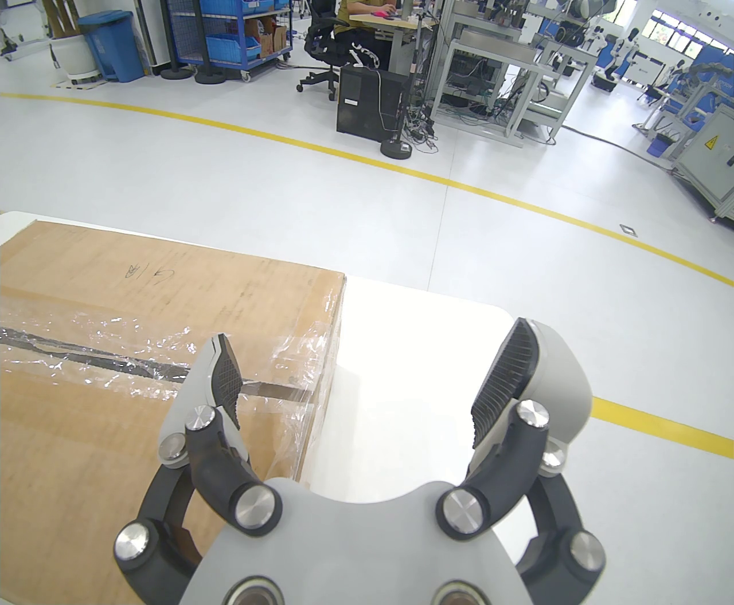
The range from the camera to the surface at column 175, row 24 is 7.6 ft.
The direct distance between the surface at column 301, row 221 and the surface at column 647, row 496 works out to 6.0 ft.
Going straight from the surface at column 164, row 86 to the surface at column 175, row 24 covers 1.9 ft.
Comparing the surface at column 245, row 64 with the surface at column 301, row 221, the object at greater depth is the surface at column 245, row 64.
